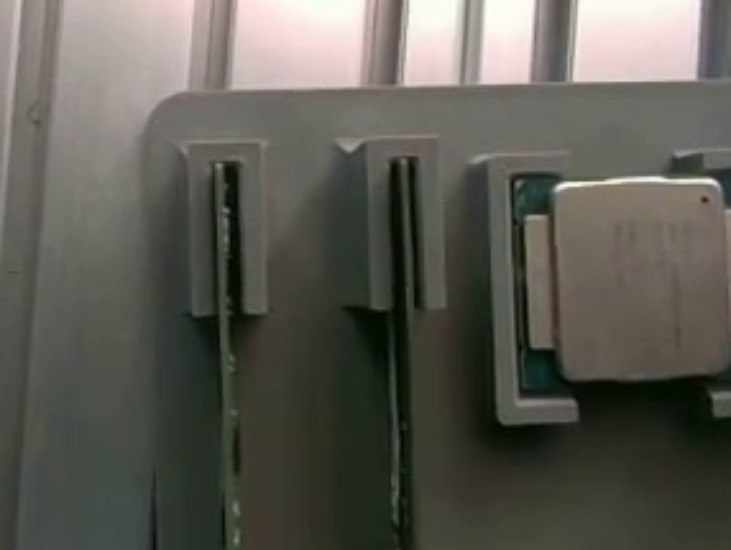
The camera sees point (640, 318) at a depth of 0.225 m.
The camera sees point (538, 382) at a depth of 0.225 m.
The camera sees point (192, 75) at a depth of 0.232 m.
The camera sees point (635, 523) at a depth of 0.240 m.
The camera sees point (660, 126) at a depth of 0.242 m.
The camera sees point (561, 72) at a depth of 0.250 m.
